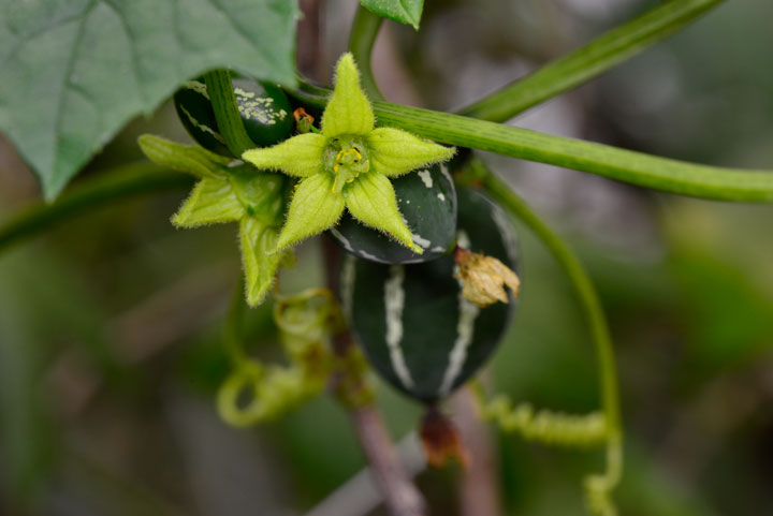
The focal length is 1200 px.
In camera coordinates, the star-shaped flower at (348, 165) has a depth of 0.116 m.
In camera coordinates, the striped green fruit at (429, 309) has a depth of 0.132 m.
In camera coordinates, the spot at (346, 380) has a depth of 0.160 m.
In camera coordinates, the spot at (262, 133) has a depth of 0.117 m.
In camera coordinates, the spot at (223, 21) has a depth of 0.106 m.
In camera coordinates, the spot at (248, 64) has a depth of 0.104 m.
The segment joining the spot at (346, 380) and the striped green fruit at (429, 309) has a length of 0.031 m.
